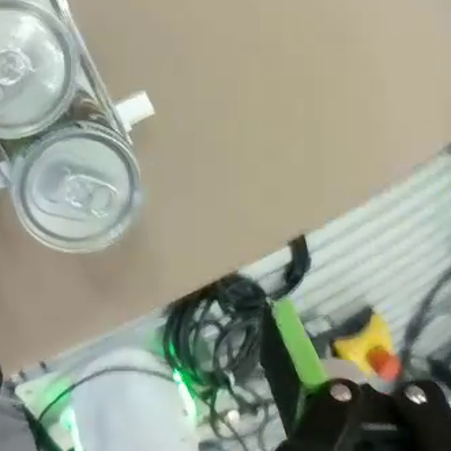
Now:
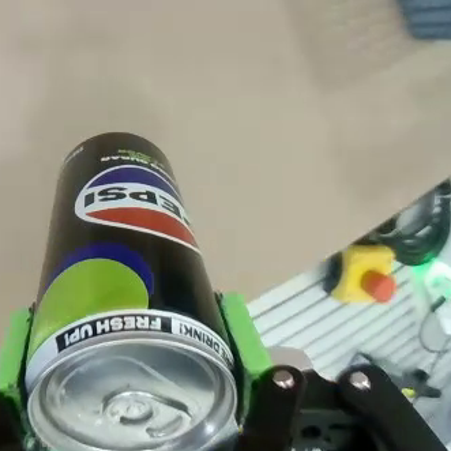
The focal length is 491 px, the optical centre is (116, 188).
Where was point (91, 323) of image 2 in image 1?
moved
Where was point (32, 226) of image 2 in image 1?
[278, 27]
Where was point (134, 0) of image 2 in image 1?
out of view
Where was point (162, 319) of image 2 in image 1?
moved
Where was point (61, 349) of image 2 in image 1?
moved
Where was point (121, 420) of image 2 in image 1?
moved
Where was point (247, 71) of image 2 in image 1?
out of view
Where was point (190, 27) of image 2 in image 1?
out of view
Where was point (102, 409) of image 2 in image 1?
moved
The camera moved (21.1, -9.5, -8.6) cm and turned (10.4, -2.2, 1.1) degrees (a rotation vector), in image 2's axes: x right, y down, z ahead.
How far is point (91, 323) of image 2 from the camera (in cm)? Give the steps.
Same point in image 1: it moved, so can't triangulate
Depth by eye ≈ 11.0 cm
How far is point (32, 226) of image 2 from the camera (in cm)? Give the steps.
Same point in image 1: (278, 27)
Lens distortion: too large to triangulate
Depth by eye ≈ 44.3 cm
